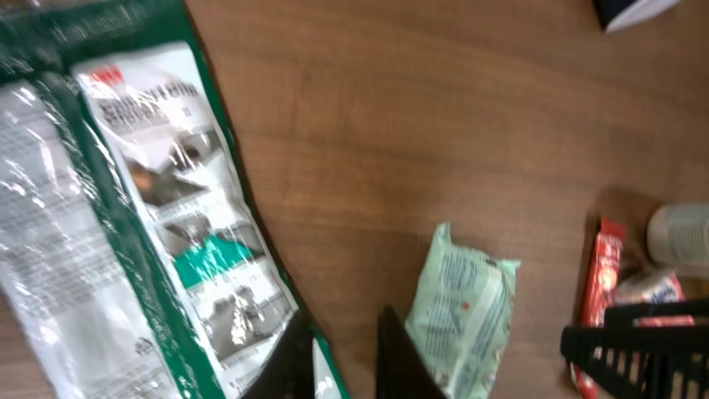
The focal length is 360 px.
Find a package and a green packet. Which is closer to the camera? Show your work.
Package: pixel (459, 320), depth ≈ 23.3 cm
Green packet: pixel (149, 287), depth ≈ 19.8 cm
Comparison: 19.8 < 23.3
Answer: green packet
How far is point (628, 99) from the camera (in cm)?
34.5
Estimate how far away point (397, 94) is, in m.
0.27
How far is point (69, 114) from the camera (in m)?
0.19
